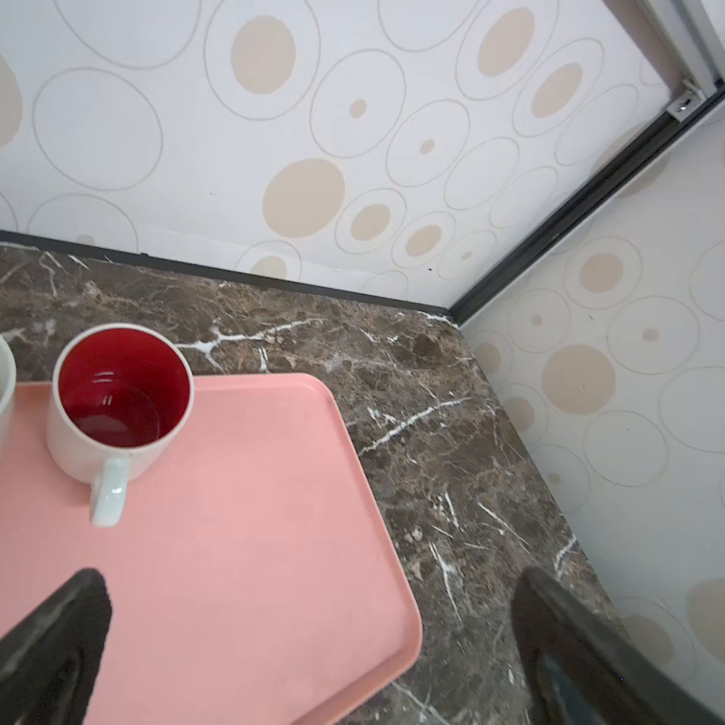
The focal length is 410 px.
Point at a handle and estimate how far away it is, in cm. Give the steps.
Location: (109, 489)
Edges: (104, 527), (113, 458)
Size in pixels = sqrt((113 - 104)**2 + (527 - 458)**2) = 70 px
True size ~ 4.1 cm
Depth = focal length * true size / size in pixels = 410 * 4.1 / 70 = 24.0 cm
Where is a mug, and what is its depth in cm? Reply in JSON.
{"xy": [121, 379], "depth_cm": 30.5}
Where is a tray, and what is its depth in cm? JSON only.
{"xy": [266, 620], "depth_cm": 30.6}
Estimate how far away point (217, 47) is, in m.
0.338
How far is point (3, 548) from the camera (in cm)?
25.0
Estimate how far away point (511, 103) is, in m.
0.470
